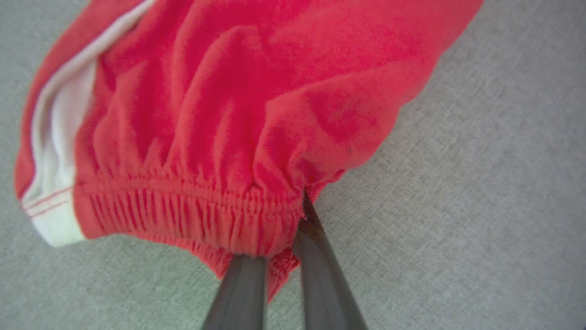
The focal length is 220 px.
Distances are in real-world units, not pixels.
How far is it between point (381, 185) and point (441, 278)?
0.058 m

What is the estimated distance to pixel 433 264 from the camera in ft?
0.376

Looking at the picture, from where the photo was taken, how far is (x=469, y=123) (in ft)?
0.405

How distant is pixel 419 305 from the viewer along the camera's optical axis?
0.113 metres

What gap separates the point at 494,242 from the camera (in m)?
0.120

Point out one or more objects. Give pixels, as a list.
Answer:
- gathered waistband (182, 206)

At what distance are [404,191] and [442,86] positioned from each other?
0.065 m

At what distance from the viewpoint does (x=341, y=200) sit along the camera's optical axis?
0.375 feet

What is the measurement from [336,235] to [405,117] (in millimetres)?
73

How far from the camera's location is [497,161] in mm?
124

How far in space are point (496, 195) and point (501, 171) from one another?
15 millimetres

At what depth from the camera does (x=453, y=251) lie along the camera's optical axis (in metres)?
0.116

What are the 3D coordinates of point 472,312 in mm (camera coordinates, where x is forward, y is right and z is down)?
(116, 98, 74)

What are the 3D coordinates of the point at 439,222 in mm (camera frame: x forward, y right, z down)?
(117, 78, 25)

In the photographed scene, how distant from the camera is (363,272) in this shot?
11.1 centimetres
